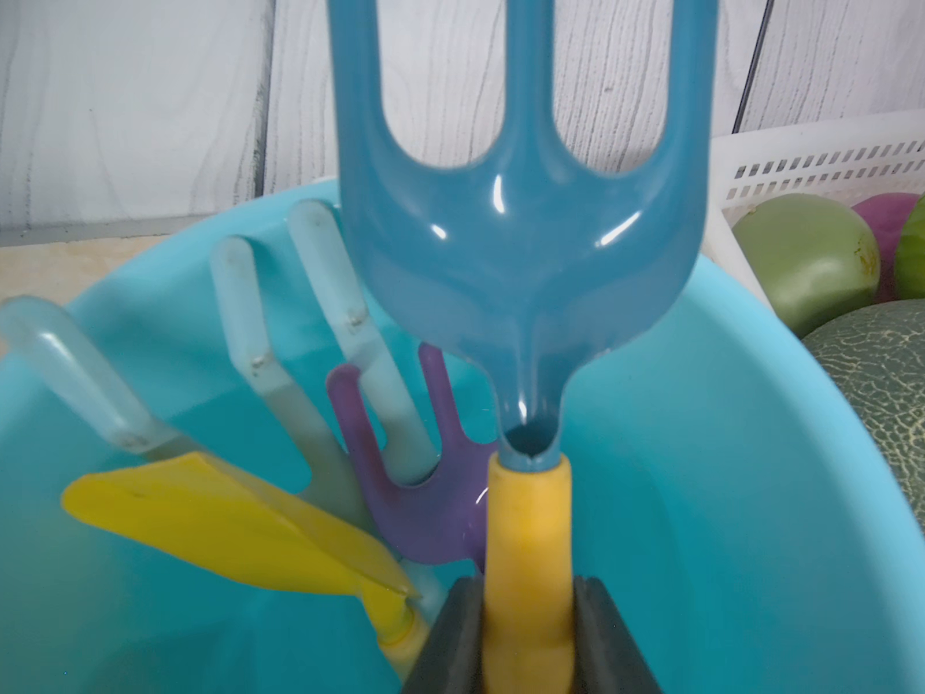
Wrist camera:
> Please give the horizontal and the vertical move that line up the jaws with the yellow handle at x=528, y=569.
Right by 0.3 cm and up by 2.0 cm.
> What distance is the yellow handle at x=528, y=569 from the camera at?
7.6 cm.
